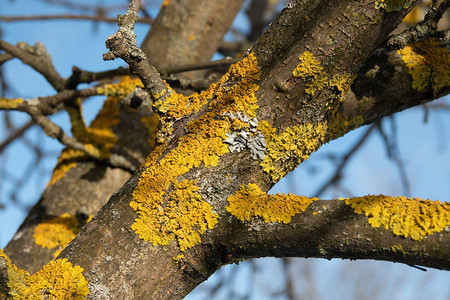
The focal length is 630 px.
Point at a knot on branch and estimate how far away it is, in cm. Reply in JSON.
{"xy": [123, 47], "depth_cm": 47.6}
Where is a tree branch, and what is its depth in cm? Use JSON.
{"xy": [333, 238], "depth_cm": 43.0}
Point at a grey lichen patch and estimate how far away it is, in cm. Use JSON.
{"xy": [246, 137], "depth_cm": 47.8}
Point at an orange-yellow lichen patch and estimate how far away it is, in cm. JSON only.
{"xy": [190, 151], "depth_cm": 47.9}
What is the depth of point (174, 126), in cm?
49.8
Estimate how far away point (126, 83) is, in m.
0.693
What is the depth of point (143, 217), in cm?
46.6
